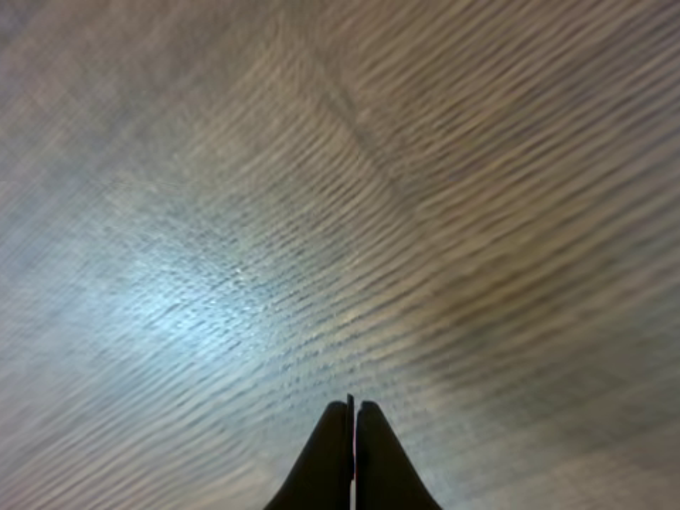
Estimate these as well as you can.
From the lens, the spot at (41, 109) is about 13.6 centimeters away.
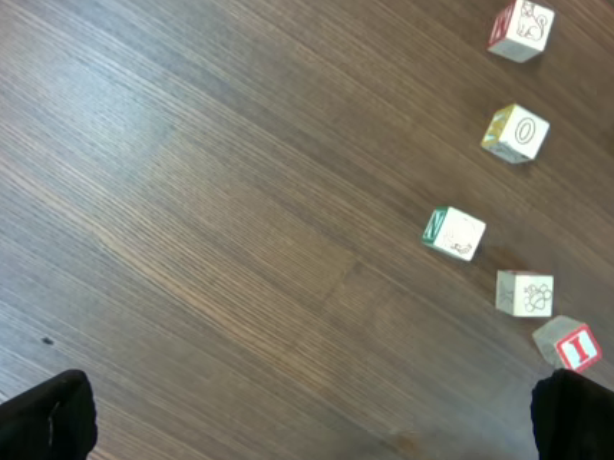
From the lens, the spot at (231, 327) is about 34.3 centimeters away.
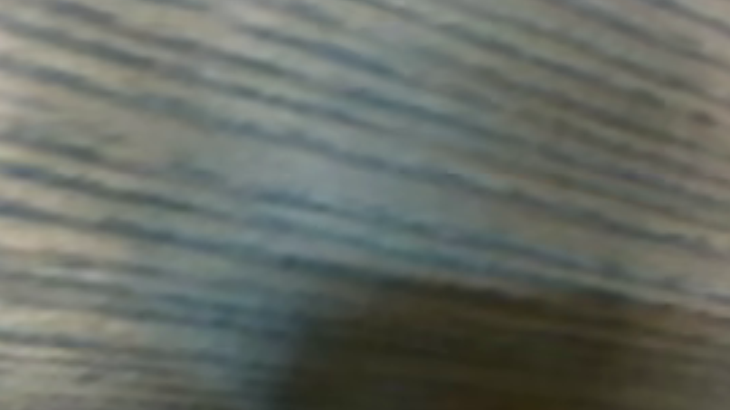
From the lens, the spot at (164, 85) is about 7.5 centimeters away.
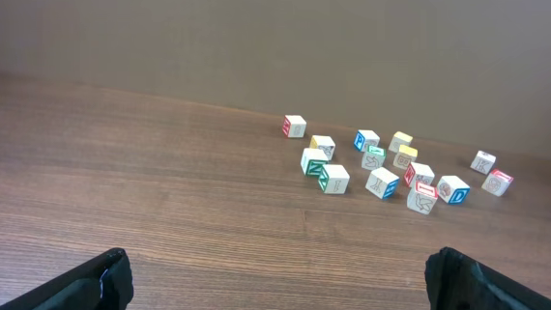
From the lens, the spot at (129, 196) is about 35.6 centimeters away.
